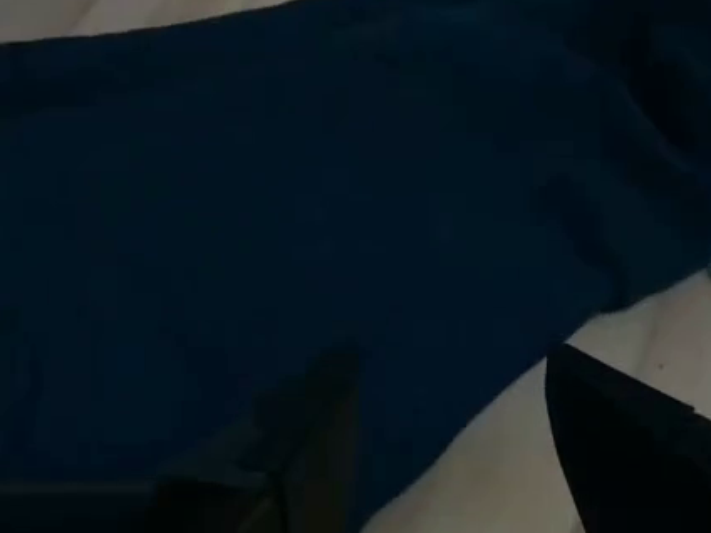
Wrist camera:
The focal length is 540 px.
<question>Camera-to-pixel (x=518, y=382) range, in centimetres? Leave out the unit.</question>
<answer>19.6</answer>
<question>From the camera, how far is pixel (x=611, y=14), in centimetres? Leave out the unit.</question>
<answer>20.2</answer>
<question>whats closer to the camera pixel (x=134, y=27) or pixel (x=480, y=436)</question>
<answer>pixel (x=480, y=436)</answer>
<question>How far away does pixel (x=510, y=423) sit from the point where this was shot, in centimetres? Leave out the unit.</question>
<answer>19.2</answer>
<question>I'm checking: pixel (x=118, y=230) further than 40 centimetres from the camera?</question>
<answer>No</answer>
